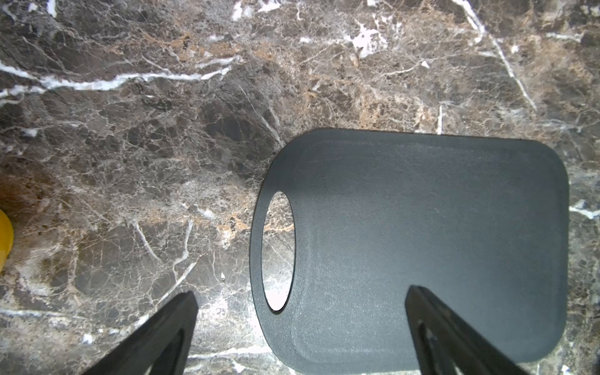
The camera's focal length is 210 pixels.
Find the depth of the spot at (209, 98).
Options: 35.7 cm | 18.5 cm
18.5 cm
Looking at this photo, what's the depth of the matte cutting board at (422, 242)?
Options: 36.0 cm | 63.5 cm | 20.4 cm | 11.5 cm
20.4 cm
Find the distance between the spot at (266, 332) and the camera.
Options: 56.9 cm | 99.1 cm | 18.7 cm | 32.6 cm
18.7 cm
